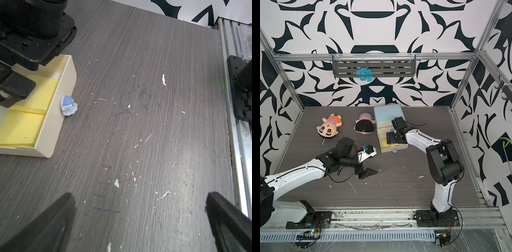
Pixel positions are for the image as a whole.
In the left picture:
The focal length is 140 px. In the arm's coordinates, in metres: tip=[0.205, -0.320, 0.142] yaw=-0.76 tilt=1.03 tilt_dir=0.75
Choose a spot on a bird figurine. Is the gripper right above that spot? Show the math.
Bird figurine: pixel (68, 106)
Going straight down, the gripper lands at: (128, 208)
Gap right in the picture ≈ -0.106 m
Gap up in the picture ≈ 0.138 m
Picture right, in the arm's axes = (cos(yaw), sin(yaw)) = (cos(-0.76), sin(-0.76)) = (0.725, -0.689)
Picture up, in the arm's axes = (-sin(yaw), cos(yaw)) = (0.689, 0.725)
Move = gap right × picture right + gap up × picture up = -0.106 × (0.725, -0.689) + 0.138 × (0.689, 0.725) = (0.018, 0.173) m
New position = tip + move = (0.205, -0.320) + (0.018, 0.173) = (0.223, -0.147) m
Length of the move = √(0.018² + 0.173²) = 0.174 m
Lined up (within 0.02 m)? 0.174 ≥ 0.02, so no
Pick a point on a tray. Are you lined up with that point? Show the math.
Tray: pixel (55, 122)
Going straight down, the gripper lands at: (128, 208)
Gap right in the picture ≈ -0.121 m
Gap up in the picture ≈ 0.110 m
Picture right, in the arm's axes = (cos(yaw), sin(yaw)) = (cos(-0.76), sin(-0.76)) = (0.725, -0.689)
Picture up, in the arm's axes = (-sin(yaw), cos(yaw)) = (0.689, 0.725)
Move = gap right × picture right + gap up × picture up = -0.121 × (0.725, -0.689) + 0.110 × (0.689, 0.725) = (-0.012, 0.163) m
New position = tip + move = (0.205, -0.320) + (-0.012, 0.163) = (0.193, -0.157) m
Length of the move = √((-0.012)² + 0.163²) = 0.163 m
Lined up (within 0.02 m)? 0.163 ≥ 0.02, so no
